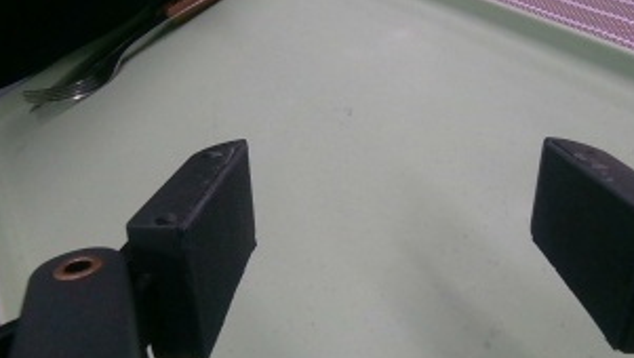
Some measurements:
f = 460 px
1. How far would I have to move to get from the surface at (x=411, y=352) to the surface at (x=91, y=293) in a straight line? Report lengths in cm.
11.1 centimeters
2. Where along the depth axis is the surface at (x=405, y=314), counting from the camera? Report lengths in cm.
Approximately 15.7 centimeters.
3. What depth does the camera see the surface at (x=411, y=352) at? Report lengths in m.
It's roughly 0.149 meters from the lens.
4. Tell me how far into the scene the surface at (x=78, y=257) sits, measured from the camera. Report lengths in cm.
7.6 centimeters, roughly.
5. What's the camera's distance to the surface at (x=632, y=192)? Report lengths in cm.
Roughly 7.3 centimeters.
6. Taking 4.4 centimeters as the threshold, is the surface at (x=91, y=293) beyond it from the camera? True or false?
True
